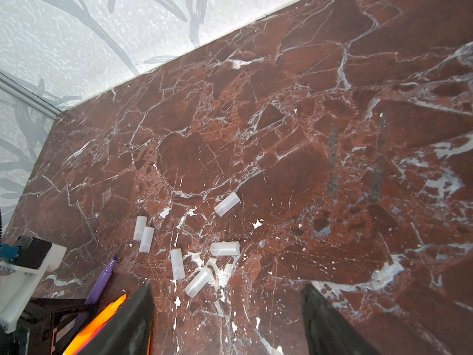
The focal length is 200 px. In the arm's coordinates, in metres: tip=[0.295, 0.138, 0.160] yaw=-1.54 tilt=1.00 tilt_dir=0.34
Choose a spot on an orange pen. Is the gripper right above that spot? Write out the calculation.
Orange pen: at (90, 328)
Where the gripper would land: (285, 289)
Offset right in the image ≈ -0.280 m
Offset up in the image ≈ -0.051 m
Image right, in the arm's axes = (cos(yaw), sin(yaw)) = (cos(-1.54), sin(-1.54)) = (0.031, -1.000)
Image up, in the arm's axes = (-sin(yaw), cos(yaw)) = (1.000, 0.031)
Move = offset right × image right + offset up × image up = -0.280 × (0.031, -1.000) + (-0.051) × (1.000, 0.031) = (-0.060, 0.278) m
Goal = tip + move = (0.295, 0.138) + (-0.060, 0.278) = (0.235, 0.416) m
Distance to move = √((-0.060)² + 0.278²) = 0.284 m
Lined up (within 0.02 m)? 0.284 ≥ 0.02, so no
